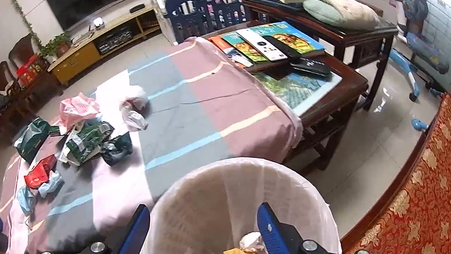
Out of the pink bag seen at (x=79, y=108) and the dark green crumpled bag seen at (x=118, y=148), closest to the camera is the dark green crumpled bag.
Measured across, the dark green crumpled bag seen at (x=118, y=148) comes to 4.7 centimetres.
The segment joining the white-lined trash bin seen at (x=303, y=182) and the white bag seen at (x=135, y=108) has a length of 36.7 centimetres.
